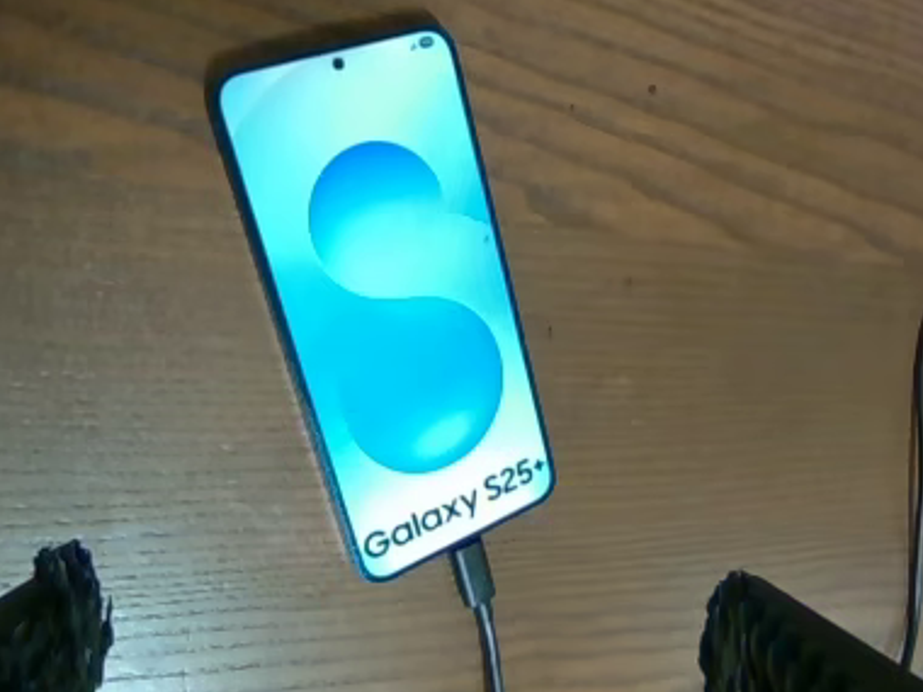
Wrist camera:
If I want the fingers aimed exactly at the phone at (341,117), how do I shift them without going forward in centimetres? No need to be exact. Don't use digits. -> Two centimetres left, then three centimetres up
